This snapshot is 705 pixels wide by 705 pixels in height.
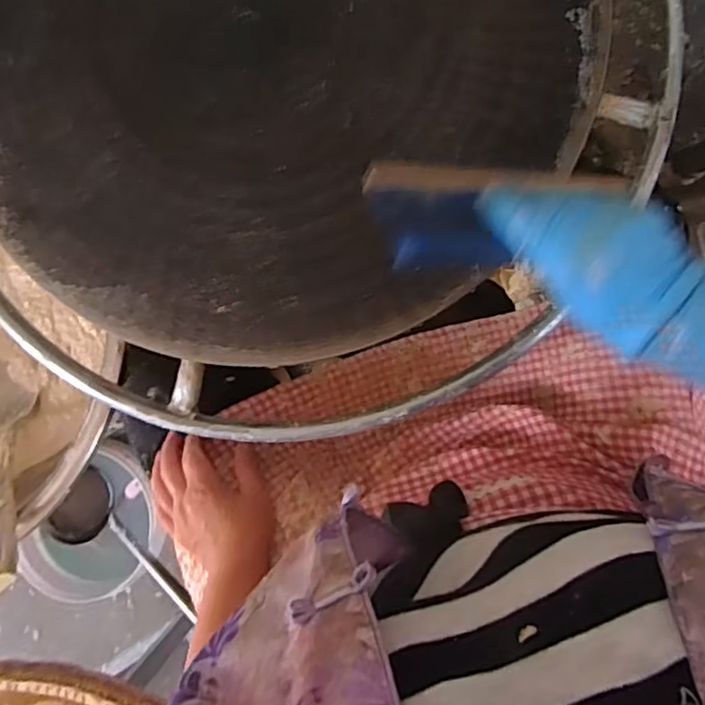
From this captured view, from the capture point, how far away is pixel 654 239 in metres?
0.315

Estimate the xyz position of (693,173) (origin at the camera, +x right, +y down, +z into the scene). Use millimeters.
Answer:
(583, -306, 939)

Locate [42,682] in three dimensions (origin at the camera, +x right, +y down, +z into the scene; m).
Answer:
(-0.326, 0.341, 0.747)

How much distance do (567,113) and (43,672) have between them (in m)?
0.791

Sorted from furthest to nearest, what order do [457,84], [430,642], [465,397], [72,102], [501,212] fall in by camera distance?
[465,397], [72,102], [457,84], [501,212], [430,642]

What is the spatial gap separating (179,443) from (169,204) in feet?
0.734

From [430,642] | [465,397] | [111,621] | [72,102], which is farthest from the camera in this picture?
[111,621]

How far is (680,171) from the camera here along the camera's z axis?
0.962 m

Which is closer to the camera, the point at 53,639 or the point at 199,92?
the point at 199,92

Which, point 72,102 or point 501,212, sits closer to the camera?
point 501,212

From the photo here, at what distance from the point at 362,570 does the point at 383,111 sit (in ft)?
1.130

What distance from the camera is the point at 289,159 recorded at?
19.30 inches

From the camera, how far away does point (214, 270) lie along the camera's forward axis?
1.671ft

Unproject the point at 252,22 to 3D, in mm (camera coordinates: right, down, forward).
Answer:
(-84, -283, 483)

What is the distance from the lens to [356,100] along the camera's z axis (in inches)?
18.72

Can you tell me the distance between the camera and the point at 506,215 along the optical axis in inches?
13.46

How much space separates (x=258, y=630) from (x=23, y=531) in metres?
0.510

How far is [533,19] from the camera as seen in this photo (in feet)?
1.468

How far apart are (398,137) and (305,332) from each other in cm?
17.8

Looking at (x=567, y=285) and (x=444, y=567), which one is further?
(x=444, y=567)

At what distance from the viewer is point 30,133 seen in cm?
53.4

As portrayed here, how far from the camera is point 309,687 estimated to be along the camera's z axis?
269mm

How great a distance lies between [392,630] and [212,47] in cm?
45.1
